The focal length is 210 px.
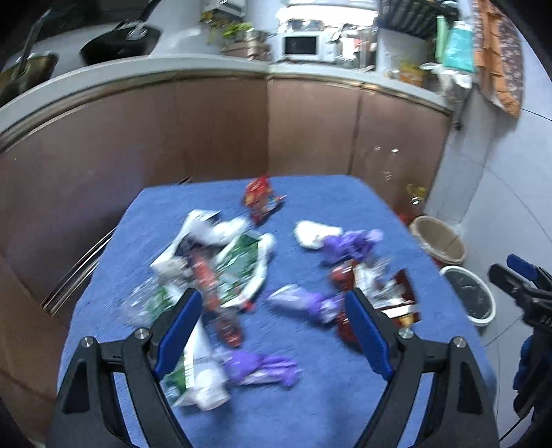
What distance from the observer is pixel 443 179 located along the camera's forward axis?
0.722 meters

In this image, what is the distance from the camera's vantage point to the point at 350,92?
2.519ft

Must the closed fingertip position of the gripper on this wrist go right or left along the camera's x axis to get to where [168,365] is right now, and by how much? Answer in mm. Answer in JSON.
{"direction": "left", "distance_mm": 40}

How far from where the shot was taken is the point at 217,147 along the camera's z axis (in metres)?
0.717

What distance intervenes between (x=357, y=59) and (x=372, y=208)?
1246 mm

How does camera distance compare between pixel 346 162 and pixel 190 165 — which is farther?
pixel 346 162

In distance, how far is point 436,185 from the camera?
78.7 centimetres

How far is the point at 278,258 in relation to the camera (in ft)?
1.027

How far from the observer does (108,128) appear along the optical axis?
316 millimetres

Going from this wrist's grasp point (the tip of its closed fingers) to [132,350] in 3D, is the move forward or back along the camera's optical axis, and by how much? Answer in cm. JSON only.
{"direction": "back", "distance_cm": 7.4}

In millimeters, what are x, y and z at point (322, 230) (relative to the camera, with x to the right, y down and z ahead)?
(81, -2, 341)

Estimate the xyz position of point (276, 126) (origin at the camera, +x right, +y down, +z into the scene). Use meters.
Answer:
(0.019, -0.549, 1.011)

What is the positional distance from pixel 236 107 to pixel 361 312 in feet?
2.802

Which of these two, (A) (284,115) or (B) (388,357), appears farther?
(A) (284,115)

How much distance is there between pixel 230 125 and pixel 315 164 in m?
0.509

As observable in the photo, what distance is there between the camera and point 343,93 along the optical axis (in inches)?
30.89

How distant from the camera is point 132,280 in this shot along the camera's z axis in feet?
0.865

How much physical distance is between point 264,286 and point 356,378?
16.5 cm

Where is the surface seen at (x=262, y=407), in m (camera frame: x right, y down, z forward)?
(-0.010, 0.171, 0.154)

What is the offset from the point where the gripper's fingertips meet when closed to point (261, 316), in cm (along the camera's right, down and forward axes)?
(-1.3, 6.6, 10.8)

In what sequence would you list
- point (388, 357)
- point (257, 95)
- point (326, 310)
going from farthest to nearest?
point (257, 95) → point (326, 310) → point (388, 357)

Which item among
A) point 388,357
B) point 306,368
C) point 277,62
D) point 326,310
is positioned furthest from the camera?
point 277,62

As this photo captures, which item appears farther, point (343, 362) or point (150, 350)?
point (343, 362)

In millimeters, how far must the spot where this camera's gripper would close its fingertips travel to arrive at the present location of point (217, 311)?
97

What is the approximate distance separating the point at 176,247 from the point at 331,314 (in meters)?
0.207

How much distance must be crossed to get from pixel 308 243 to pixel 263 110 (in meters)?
0.880

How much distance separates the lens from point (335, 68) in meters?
0.713
